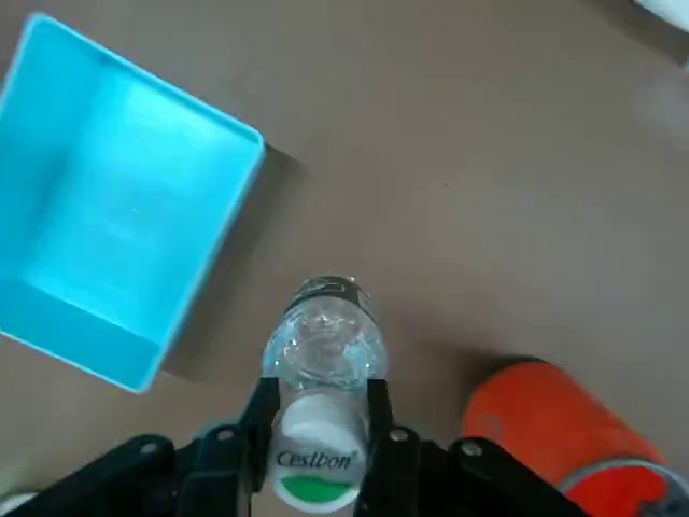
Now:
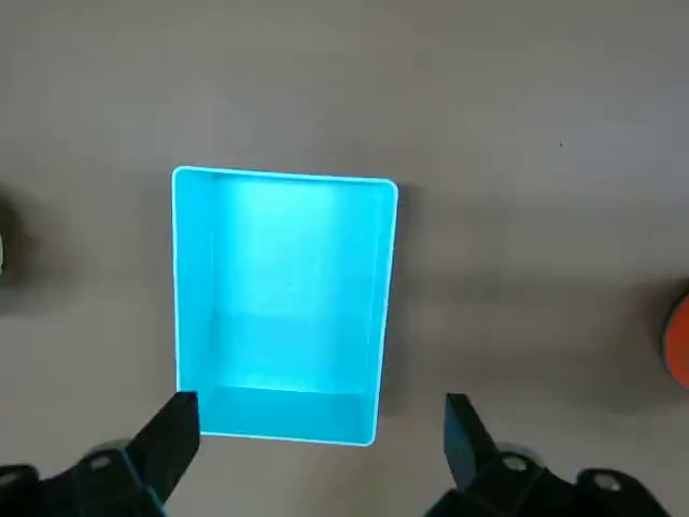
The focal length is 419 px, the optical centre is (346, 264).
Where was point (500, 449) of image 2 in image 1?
on the gripper
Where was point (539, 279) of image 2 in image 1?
[380, 302]
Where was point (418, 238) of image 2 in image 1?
[281, 213]
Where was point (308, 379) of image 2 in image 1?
[116, 310]
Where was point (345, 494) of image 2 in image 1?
[109, 444]
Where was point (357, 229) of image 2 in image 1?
[226, 179]
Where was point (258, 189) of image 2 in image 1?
[141, 93]
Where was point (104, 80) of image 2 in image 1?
out of view
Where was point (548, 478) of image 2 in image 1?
on the gripper
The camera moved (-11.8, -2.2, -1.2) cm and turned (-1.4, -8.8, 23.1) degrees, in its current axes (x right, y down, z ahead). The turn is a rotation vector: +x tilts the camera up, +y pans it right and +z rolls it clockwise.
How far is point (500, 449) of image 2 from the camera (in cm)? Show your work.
In image 1: it moves with the camera, so can't triangulate
Depth ≈ 10.6 cm
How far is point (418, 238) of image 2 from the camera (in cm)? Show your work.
In image 1: (281, 213)
Lens distortion: small
Without the rotation = (281, 213) rotated by (1.4, 8.8, -23.1) degrees = (328, 220)
Parallax in x = 328 − 418 = -90 px
Pixels from centre = 328 − 346 = -18 px
Depth = (focal length × move right − pixels from centre × move ahead) ÷ parallax = (419 × (-11.8) − (-18) × (-1.2)) ÷ (-90) = (-4944.2 − 21.6) ÷ (-90) = -4965.8 ÷ (-90) = 55.2 cm
